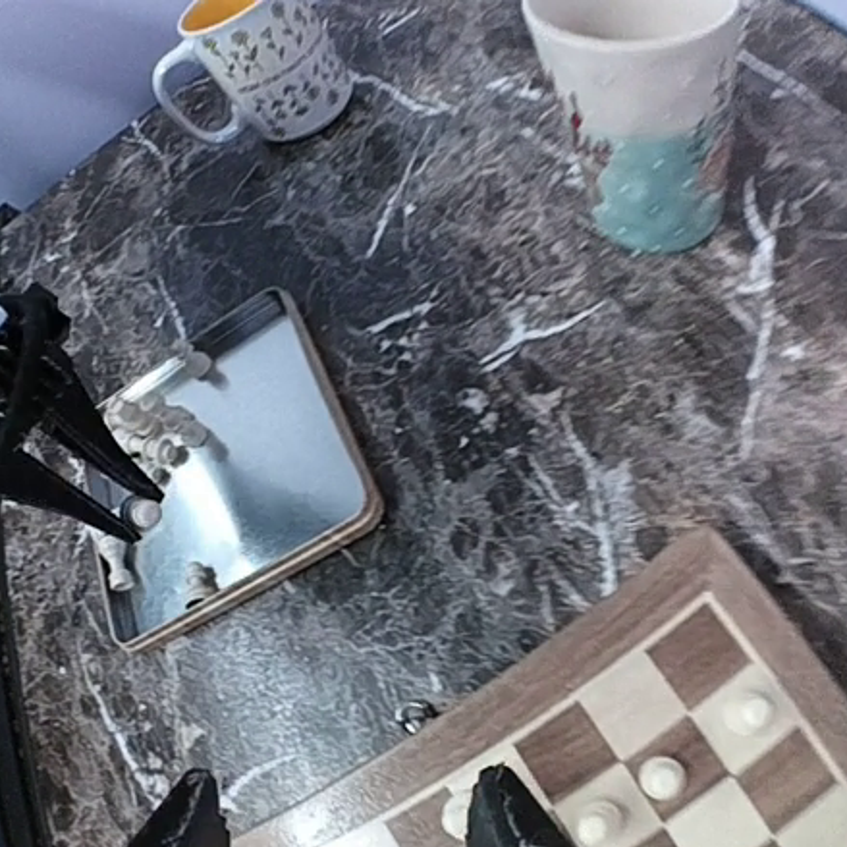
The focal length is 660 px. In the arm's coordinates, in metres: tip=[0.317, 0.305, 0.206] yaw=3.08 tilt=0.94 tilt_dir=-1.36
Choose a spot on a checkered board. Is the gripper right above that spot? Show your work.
Checkered board: pixel (772, 840)
Spot straight below the gripper: (505, 768)
Offset right in the picture ≈ 0.104 m
Offset up in the picture ≈ -0.039 m
Picture right, in the arm's axes = (cos(yaw), sin(yaw)) = (cos(3.08), sin(3.08)) = (-0.998, 0.062)
Picture up, in the arm's axes = (-sin(yaw), cos(yaw)) = (-0.062, -0.998)
Move = offset right × picture right + offset up × picture up = 0.104 × (-0.998, 0.062) + (-0.039) × (-0.062, -0.998) = (-0.101, 0.045) m
Goal = tip + move = (0.317, 0.305) + (-0.101, 0.045) = (0.216, 0.350) m
Distance to move = √((-0.101)² + 0.045²) = 0.111 m
Lined up (within 0.02 m)? 0.111 ≥ 0.02, so no
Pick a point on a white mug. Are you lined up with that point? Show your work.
White mug: pixel (267, 49)
Spot straight below the gripper: (505, 768)
Offset right in the picture ≈ -0.090 m
Offset up in the picture ≈ 0.422 m
Picture right, in the arm's axes = (cos(yaw), sin(yaw)) = (cos(3.08), sin(3.08)) = (-0.998, 0.062)
Picture up, in the arm's axes = (-sin(yaw), cos(yaw)) = (-0.062, -0.998)
Move = offset right × picture right + offset up × picture up = -0.090 × (-0.998, 0.062) + 0.422 × (-0.062, -0.998) = (0.064, -0.427) m
Goal = tip + move = (0.317, 0.305) + (0.064, -0.427) = (0.381, -0.122) m
Distance to move = √(0.064² + (-0.427)²) = 0.432 m
Lined up (within 0.02 m)? 0.432 ≥ 0.02, so no
